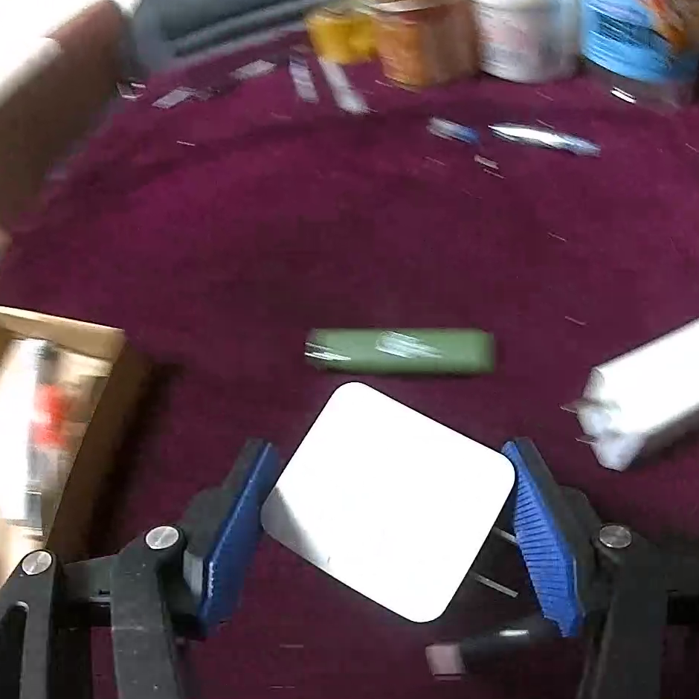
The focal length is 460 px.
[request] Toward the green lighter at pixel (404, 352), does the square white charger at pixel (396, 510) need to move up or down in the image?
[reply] up
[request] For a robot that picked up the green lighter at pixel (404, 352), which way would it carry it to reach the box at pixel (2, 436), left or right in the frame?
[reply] left
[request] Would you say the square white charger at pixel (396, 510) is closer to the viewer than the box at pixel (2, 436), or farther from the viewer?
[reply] closer
